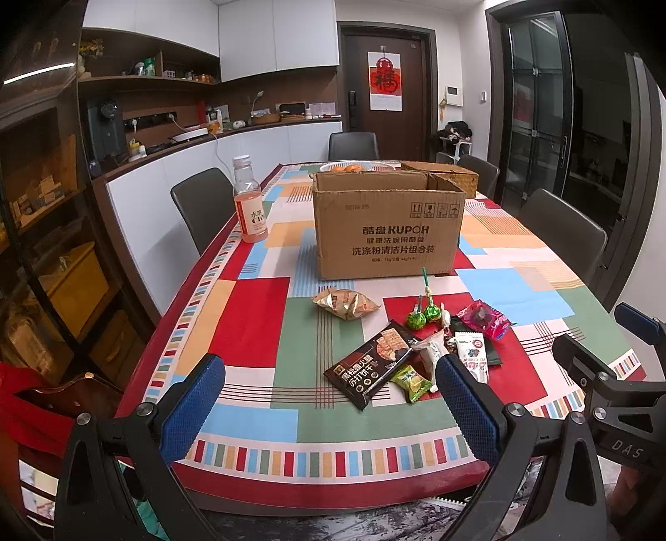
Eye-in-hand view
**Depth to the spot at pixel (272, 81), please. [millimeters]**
1786

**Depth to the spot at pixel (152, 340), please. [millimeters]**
323

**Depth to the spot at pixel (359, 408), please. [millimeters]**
242

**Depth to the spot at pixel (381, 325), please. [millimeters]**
339

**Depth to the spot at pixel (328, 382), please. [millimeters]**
274

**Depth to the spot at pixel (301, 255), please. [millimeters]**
496

